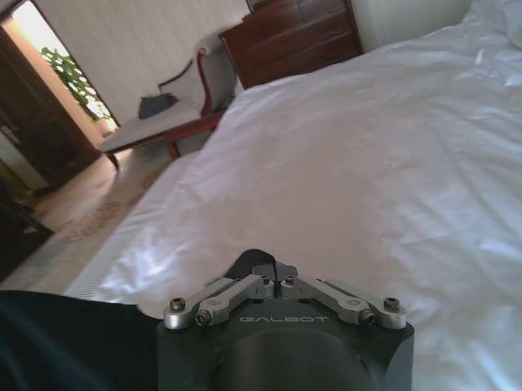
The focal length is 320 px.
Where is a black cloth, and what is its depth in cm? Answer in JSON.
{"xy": [151, 105], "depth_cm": 352.6}
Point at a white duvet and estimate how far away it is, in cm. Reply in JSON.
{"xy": [369, 170], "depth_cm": 66.8}
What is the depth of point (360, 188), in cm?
63.9
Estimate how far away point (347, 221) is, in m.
0.583
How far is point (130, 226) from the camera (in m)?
1.341
